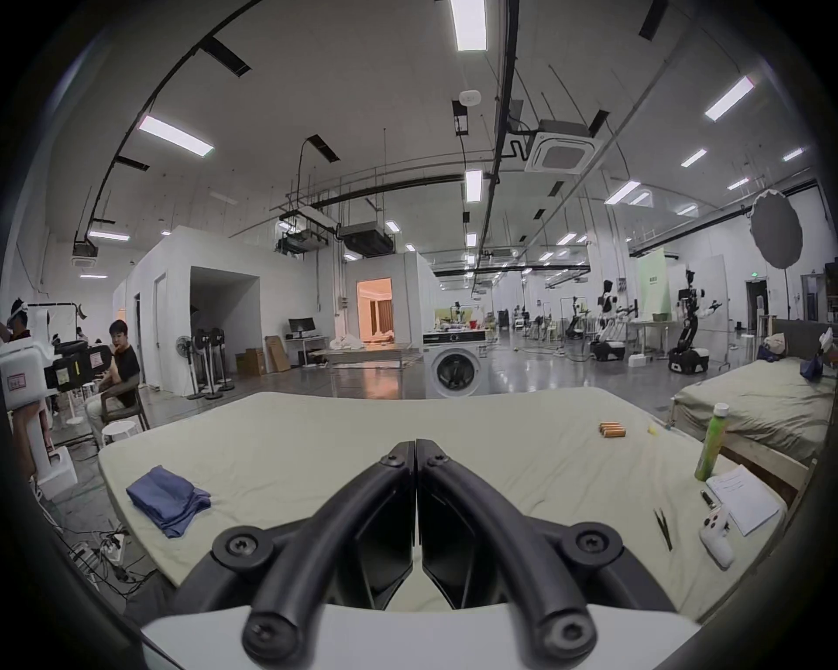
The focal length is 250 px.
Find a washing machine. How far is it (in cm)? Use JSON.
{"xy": [455, 354], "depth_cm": 231.3}
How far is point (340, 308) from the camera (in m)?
7.307
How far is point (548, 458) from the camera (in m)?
0.565
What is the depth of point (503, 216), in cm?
867.1
